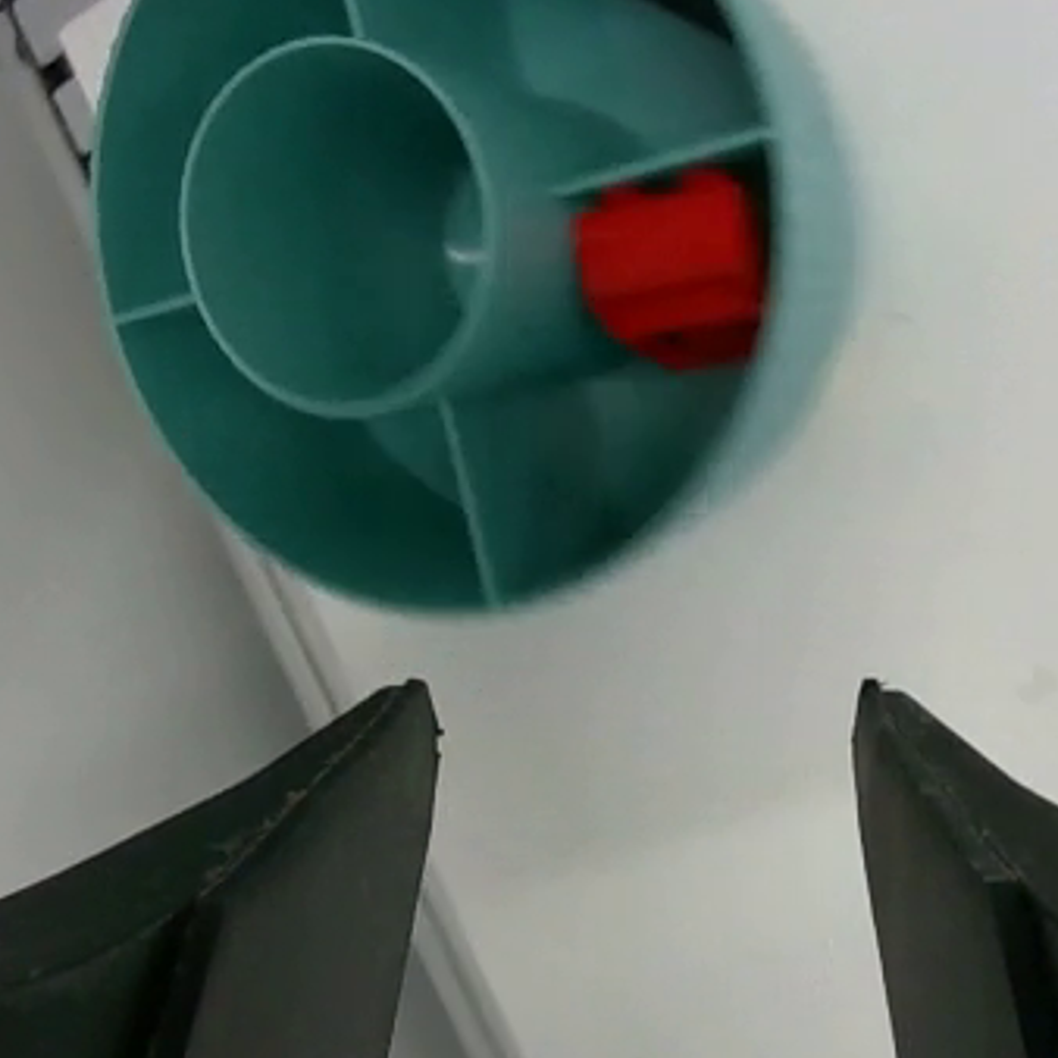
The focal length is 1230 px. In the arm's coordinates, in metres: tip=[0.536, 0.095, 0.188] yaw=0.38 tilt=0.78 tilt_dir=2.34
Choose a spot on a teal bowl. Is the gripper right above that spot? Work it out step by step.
Teal bowl: at (436, 29)
Spot straight below the gripper: (908, 535)
Offset right in the image ≈ -0.081 m
Offset up in the image ≈ 0.110 m
Image right, in the arm's axes = (cos(yaw), sin(yaw)) = (cos(0.38), sin(0.38)) = (0.929, 0.371)
Image up, in the arm's axes = (-sin(yaw), cos(yaw)) = (-0.371, 0.929)
Move = offset right × image right + offset up × image up = -0.081 × (0.929, 0.371) + 0.110 × (-0.371, 0.929) = (-0.116, 0.072) m
Target = tip + move = (0.536, 0.095) + (-0.116, 0.072) = (0.420, 0.167) m
Distance to move = √((-0.116)² + 0.072²) = 0.137 m
Lined up (within 0.02 m)? 0.137 ≥ 0.02, so no
